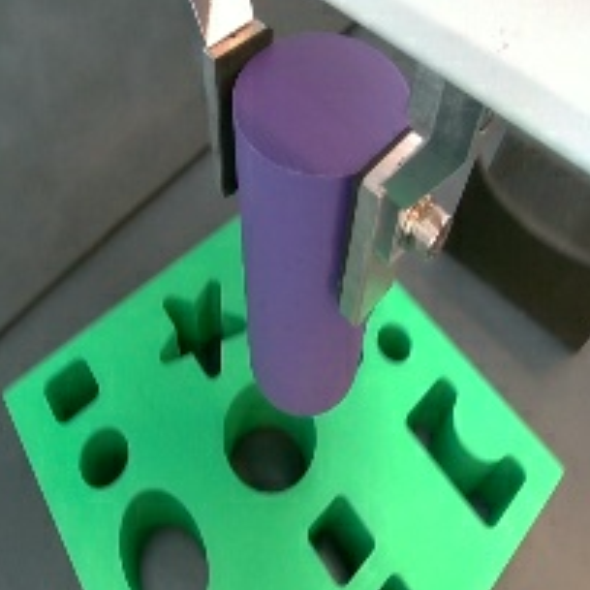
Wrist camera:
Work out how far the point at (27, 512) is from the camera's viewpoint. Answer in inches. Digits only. 10.5
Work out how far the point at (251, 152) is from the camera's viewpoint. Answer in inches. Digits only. 4.9
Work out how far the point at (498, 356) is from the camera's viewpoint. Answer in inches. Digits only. 13.9
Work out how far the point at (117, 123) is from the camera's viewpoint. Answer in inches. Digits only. 14.6
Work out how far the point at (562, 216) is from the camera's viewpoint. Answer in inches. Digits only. 16.0
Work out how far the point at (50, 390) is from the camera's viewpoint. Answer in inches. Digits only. 10.2
